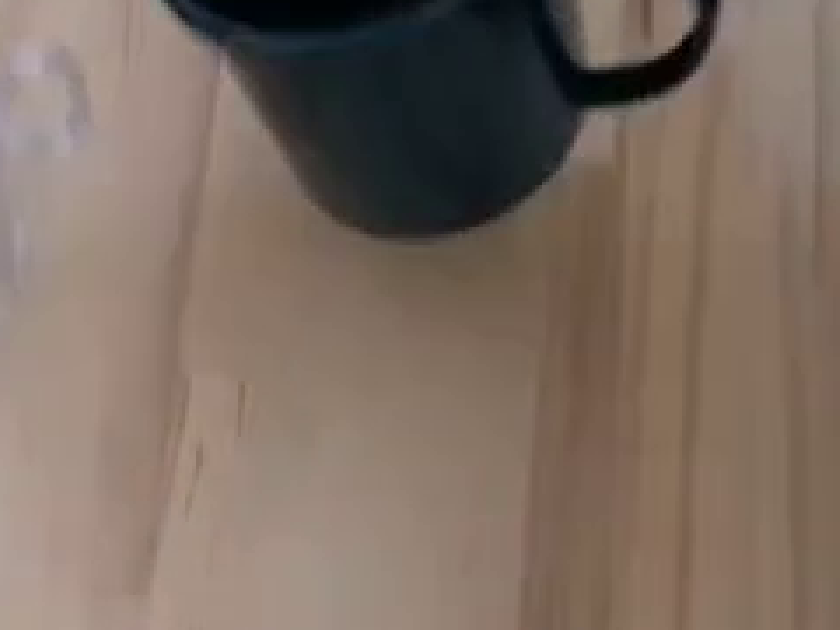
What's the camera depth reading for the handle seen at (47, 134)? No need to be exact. 360 mm
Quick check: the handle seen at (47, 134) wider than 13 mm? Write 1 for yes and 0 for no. 1
